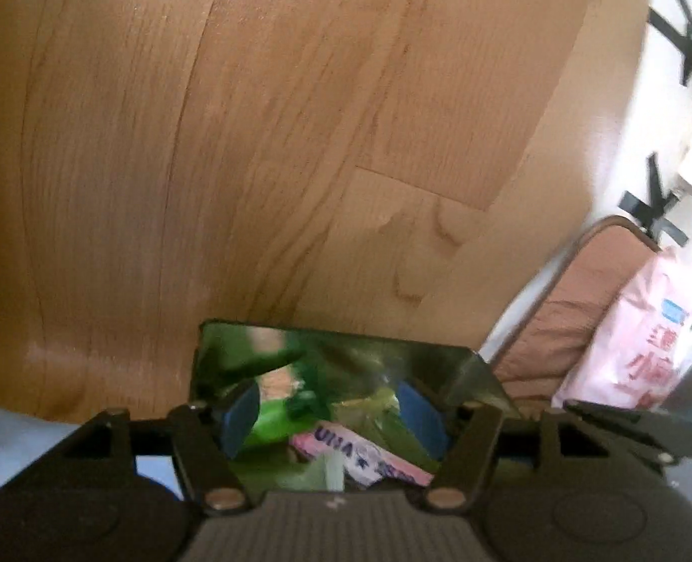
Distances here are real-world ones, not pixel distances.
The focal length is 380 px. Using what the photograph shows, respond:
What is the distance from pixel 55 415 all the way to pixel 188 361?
0.340 ft

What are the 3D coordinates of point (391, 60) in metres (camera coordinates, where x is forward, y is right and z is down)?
(0.146, 0.021, -0.099)

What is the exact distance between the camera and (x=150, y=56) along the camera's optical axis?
122mm

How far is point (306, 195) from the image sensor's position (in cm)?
18.1

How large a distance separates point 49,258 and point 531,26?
0.283 meters

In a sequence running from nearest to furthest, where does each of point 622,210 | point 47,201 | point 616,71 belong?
point 47,201
point 616,71
point 622,210

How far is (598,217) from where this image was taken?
0.837ft

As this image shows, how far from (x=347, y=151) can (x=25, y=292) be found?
0.663ft

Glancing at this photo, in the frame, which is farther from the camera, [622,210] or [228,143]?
[622,210]

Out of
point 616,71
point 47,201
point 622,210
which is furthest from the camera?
point 622,210

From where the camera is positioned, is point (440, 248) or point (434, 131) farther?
point (440, 248)

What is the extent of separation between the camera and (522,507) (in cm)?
5.2

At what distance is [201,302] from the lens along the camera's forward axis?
0.204 meters

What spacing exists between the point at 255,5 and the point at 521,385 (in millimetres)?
371

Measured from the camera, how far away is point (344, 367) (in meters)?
0.221

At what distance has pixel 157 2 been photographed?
10.8 centimetres

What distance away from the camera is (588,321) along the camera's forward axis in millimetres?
297

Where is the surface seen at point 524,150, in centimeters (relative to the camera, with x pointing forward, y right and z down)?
(18.6, 10.1, -7.5)

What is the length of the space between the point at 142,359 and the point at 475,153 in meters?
0.232

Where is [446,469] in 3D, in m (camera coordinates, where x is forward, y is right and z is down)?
(0.068, 0.021, 0.038)

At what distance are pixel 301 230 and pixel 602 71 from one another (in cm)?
21.1

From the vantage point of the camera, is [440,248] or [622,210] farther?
[622,210]

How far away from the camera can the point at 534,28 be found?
142 millimetres
